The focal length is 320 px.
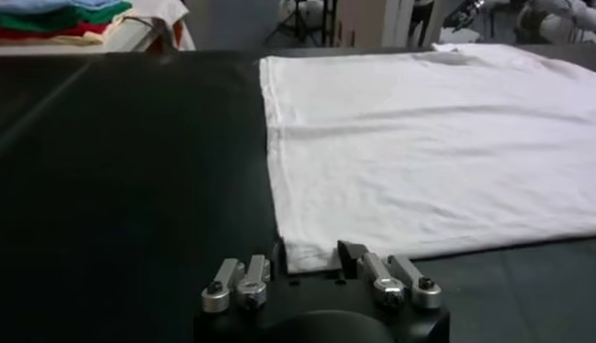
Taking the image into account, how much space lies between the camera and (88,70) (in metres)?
0.522

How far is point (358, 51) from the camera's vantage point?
0.595 m

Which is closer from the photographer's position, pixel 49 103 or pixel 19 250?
pixel 19 250

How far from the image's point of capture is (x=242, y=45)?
3213 millimetres

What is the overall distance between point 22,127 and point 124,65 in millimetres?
203

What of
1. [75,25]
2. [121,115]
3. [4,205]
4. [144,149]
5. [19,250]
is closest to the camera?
[19,250]

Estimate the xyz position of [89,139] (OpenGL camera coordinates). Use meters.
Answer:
(-0.241, 0.037, -0.368)

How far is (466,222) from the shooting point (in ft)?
0.879

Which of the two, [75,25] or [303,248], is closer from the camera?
[303,248]

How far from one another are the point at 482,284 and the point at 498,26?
417.8 centimetres

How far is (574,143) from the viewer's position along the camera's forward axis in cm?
36.3

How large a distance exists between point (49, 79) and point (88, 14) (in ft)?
0.726

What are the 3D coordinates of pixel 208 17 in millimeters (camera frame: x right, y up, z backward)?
(-1137, 1947, -4054)

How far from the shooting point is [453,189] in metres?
0.298

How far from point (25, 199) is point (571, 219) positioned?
48.7 cm

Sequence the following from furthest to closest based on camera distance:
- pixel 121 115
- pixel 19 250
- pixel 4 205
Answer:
pixel 121 115, pixel 4 205, pixel 19 250

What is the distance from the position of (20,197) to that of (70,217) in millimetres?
64

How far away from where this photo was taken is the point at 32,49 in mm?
595

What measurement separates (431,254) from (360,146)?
0.147 meters

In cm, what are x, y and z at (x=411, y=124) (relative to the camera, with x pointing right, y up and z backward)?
(14.0, 5.7, -39.1)

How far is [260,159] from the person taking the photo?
33.9 cm

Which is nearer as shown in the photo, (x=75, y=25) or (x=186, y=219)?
(x=186, y=219)

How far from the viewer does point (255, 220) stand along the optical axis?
0.273m
